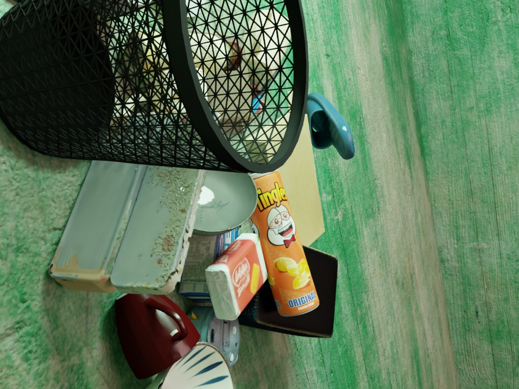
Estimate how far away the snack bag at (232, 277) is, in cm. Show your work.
Edge pixels: (255, 233), (219, 319)
Physical size ≈ 12.6 cm
Size in pixels = √((255 - 219)² + (319 - 233)²) = 93 px
Focal length ≈ 500 px
Depth = focal length × physical size / size in pixels = 500 × 12.6 / 93 = 67.7 cm
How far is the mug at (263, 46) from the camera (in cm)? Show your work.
Edge pixels: (277, 11), (252, 68)
Physical size ≈ 11.1 cm
Size in pixels = √((277 - 252)² + (68 - 11)²) = 62 px
Depth = focal length × physical size / size in pixels = 500 × 11.1 / 62 = 89.5 cm
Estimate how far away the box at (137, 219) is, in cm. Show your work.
Edge pixels: (50, 276), (205, 172)
Physical size ≈ 19.9 cm
Size in pixels = √((205 - 50)² + (276 - 172)²) = 187 px
Depth = focal length × physical size / size in pixels = 500 × 19.9 / 187 = 53.2 cm
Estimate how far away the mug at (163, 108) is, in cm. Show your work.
Edge pixels: (113, 135), (199, 135)
Physical size ≈ 11.1 cm
Size in pixels = 199 - 113 = 86 px
Depth = focal length × physical size / size in pixels = 500 × 11.1 / 86 = 64.5 cm
